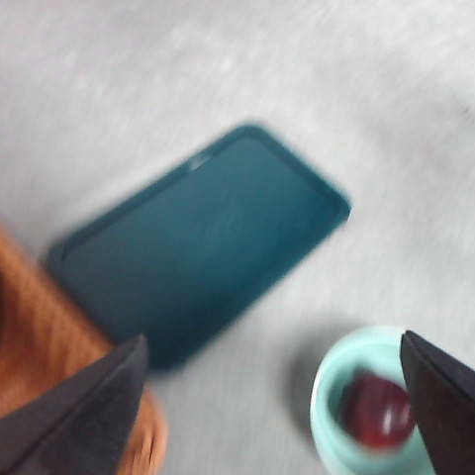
Which way, and how far, should the hand shift sideways to be centered on the plum in metres?
Answer:
0.076 m right.
If the end effector travels 0.07 m straight along where it's pointed, does it stop short of the plum? (yes/no)
Answer:
Yes.
Tell me the up/down offset of the plum relative to the end effector's line of sight in the wrist image. Use metres.
Answer:
0.167 m down.
